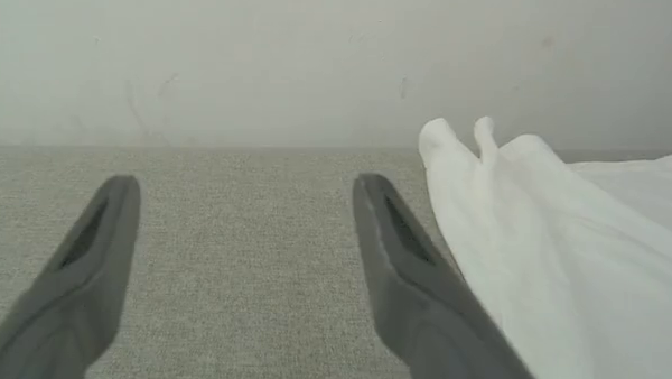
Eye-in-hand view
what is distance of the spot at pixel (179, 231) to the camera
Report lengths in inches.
11.8
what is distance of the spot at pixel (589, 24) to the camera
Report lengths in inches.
19.9
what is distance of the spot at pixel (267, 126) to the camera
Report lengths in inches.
21.2
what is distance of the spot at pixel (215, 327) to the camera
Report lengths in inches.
9.6
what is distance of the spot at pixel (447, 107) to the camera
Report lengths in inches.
21.4
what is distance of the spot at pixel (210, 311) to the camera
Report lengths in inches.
9.9
